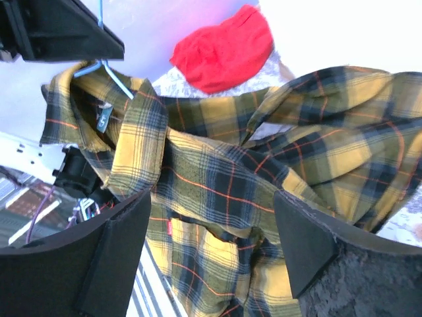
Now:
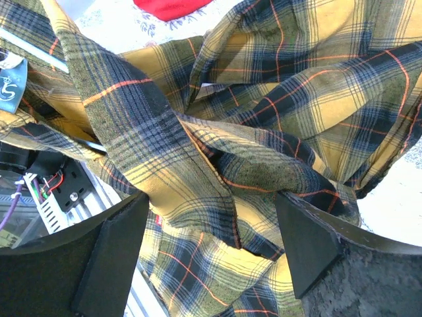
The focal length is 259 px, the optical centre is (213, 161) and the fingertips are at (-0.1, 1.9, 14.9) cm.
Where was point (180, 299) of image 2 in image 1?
[191, 299]
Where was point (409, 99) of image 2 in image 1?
[406, 159]
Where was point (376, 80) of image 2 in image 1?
[378, 139]
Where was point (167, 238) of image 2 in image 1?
[177, 248]
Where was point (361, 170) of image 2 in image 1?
[369, 214]
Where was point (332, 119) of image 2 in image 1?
[344, 168]
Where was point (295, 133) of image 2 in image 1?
[314, 175]
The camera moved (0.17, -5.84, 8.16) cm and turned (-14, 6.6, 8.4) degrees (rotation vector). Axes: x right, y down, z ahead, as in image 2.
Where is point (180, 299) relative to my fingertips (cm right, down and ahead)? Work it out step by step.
Match in image 1: (191, 299)
Lens distortion: small
Without the rotation = (191, 299) rotated by (14, -6.6, -8.4) degrees = (178, 231)
Shift in y = 231 - 299 = -68 px
Pixels from centre = 231 - 161 = 70 px
Depth = (focal length × move down - pixels from centre × move ahead) / shift = (259 × (-5.84) - 70 × 8.16) / (-68) = (-1512.56 - 571.2) / (-68) = -2083.76 / (-68) = 30.6 cm
Right of the camera = (x - centre x) × depth / focal length = (180 - 213) × 30.6 / 259 = -3.9 cm
Down from the camera = (y - centre y) × depth / focal length = (299 - 161) × 30.6 / 259 = 16.3 cm
Offset = (right, down, depth) - fingertips = (-3.9, 16.3, 30.6) - (-0.1, 1.9, 14.9) = (-3.8, 14.4, 15.7) cm
Is that point where the fingertips would close? no
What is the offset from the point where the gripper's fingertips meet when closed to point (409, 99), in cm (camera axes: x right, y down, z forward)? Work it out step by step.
Match in image 1: (406, 159)
Lens distortion: small
Without the rotation = (406, 159) rotated by (14, -6.6, -8.4) degrees = (363, 71)
Shift in x = 363 - 409 = -46 px
Pixels from centre = 363 - 213 = 150 px
Depth = (focal length × move right - pixels from centre × move ahead) / shift = (259 × 0.17 - 150 × 8.16) / (-46) = (44.03 - 1224) / (-46) = -1179.97 / (-46) = 25.7 cm
Right of the camera ≈ 19.7 cm
Down from the camera ≈ -6.3 cm
Offset = (right, down, depth) - fingertips = (19.7, -6.3, 25.7) - (-0.1, 1.9, 14.9) = (19.8, -8.2, 10.8) cm
Is that point where the fingertips would close? no
